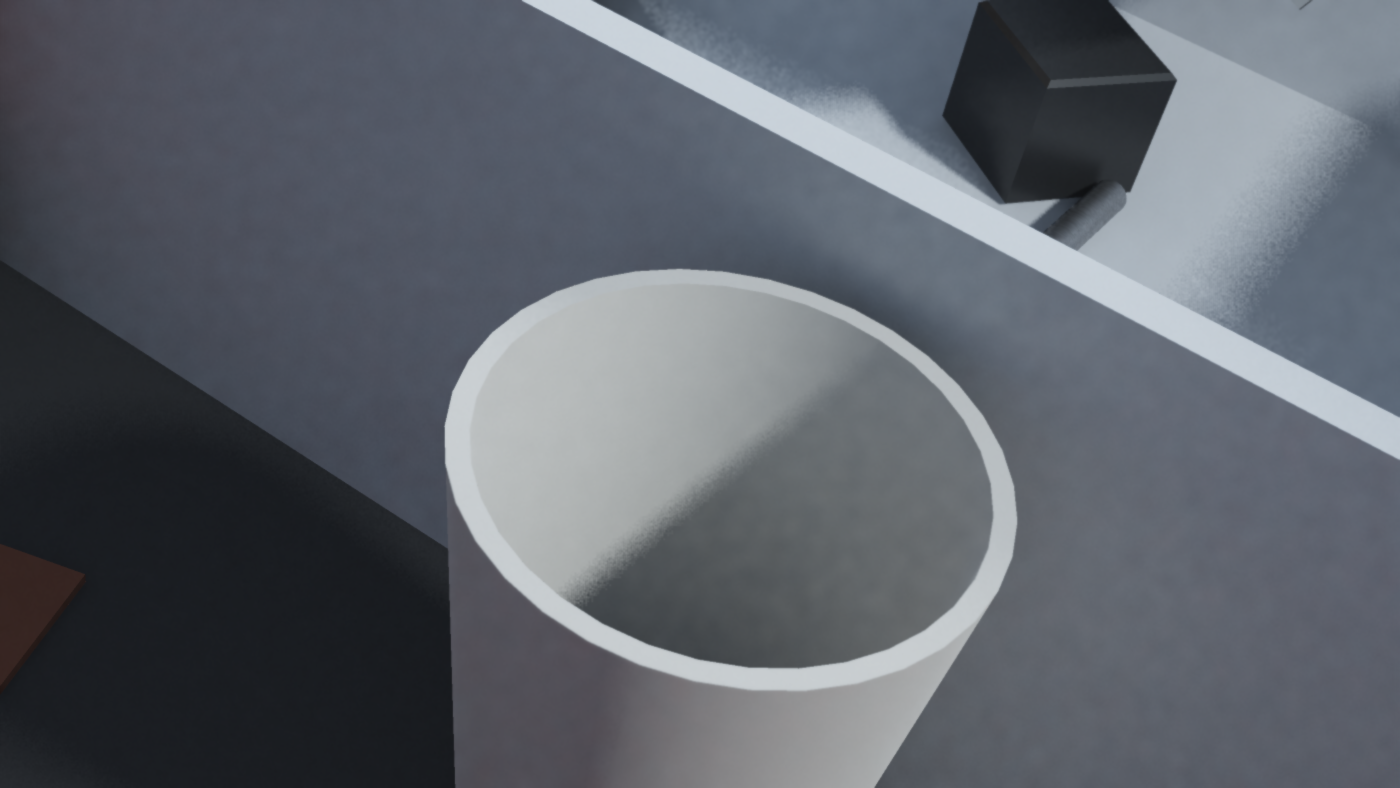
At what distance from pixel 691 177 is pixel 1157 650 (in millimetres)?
95

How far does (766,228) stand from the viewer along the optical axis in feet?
0.858

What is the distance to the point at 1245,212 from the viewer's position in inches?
18.54

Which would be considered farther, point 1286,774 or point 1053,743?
point 1053,743

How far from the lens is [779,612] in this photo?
280mm

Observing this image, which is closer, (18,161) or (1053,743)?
(1053,743)

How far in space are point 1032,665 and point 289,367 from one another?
151mm

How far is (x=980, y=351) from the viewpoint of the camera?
252 mm

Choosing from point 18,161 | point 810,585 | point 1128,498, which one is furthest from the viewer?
point 18,161

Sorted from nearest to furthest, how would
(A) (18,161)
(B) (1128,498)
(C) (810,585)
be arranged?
(B) (1128,498) < (C) (810,585) < (A) (18,161)

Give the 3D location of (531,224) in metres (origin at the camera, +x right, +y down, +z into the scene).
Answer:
(-0.026, -0.027, 0.288)

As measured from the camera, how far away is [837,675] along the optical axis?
8.06 inches

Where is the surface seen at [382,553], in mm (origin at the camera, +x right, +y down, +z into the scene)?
(-59, 30, 342)

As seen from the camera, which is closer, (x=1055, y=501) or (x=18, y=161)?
(x=1055, y=501)

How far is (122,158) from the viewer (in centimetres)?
33.9

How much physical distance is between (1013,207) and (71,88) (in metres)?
0.226

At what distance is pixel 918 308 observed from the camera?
0.833ft

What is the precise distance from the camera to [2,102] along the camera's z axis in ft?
1.152

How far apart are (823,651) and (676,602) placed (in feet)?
0.084

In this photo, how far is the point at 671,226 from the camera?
0.272 meters

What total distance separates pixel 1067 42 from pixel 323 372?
0.207 meters

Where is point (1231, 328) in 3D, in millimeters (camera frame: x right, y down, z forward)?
(126, -15, 434)

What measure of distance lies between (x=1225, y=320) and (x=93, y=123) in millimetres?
258
